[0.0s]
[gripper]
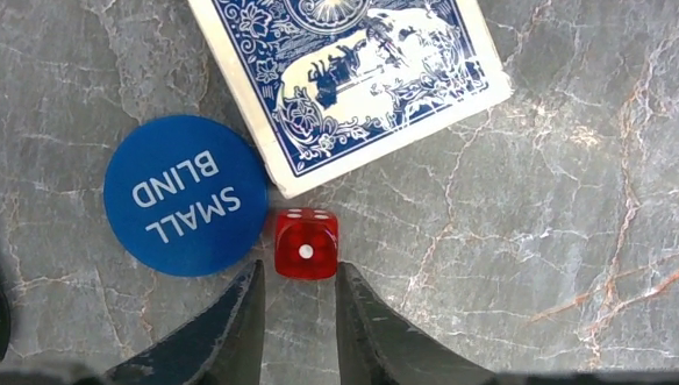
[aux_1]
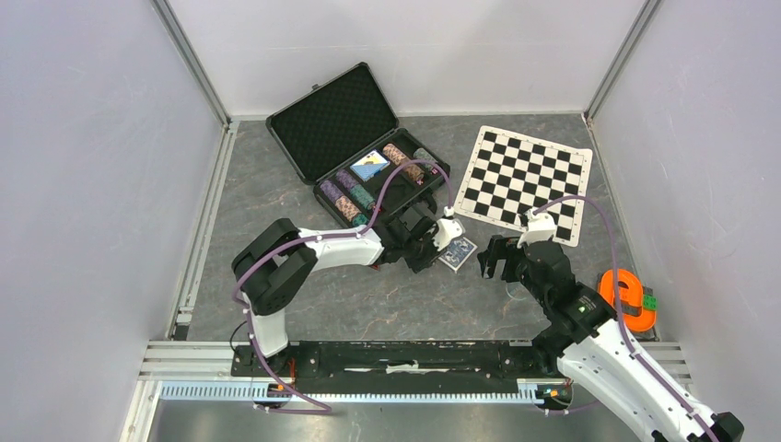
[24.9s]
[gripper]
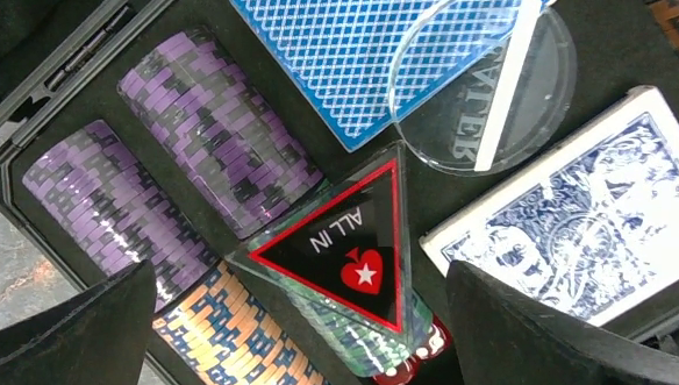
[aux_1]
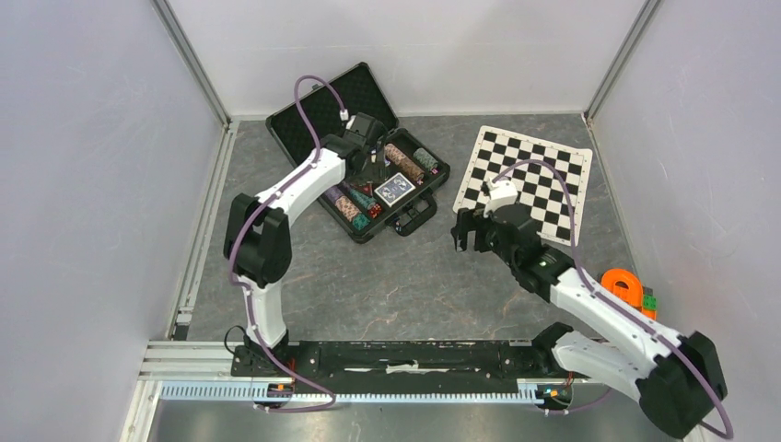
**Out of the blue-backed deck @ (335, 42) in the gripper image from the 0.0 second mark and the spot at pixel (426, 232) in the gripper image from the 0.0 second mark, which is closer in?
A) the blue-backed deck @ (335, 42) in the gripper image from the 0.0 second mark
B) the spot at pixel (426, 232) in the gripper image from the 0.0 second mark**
A

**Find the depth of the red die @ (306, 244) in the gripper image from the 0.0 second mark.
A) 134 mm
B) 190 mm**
A

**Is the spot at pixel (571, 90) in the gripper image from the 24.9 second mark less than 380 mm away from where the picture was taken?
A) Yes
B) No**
A

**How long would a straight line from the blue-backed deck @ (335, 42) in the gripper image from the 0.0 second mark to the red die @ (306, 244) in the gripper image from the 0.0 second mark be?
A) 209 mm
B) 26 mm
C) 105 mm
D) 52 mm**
D

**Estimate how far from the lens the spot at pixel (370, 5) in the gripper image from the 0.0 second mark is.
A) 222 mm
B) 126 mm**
B

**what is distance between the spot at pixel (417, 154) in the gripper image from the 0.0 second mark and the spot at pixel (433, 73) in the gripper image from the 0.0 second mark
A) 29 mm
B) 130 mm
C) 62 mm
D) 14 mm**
A

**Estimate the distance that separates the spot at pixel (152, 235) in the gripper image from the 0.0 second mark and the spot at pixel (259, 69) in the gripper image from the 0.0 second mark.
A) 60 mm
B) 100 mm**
A

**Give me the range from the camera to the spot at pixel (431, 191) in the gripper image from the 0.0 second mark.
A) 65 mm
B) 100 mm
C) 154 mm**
C

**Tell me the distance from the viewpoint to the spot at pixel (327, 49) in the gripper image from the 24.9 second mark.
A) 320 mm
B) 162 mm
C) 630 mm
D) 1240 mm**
B

